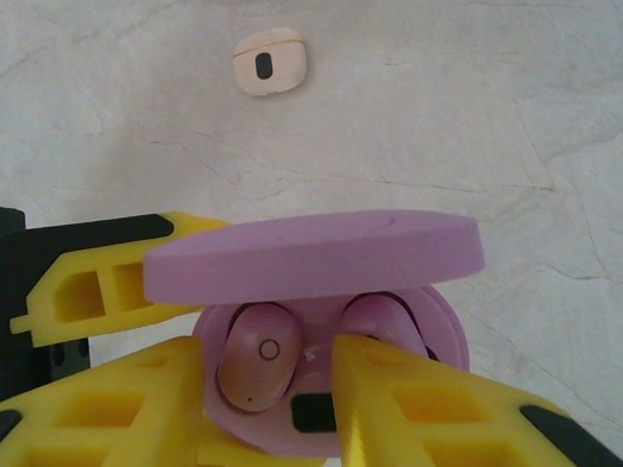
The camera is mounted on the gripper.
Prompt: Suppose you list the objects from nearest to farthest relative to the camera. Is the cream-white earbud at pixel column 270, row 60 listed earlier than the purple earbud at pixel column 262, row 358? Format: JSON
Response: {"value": "no"}

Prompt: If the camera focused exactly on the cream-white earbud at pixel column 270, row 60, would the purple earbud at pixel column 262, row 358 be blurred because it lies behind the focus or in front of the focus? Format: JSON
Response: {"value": "in front of the focus"}

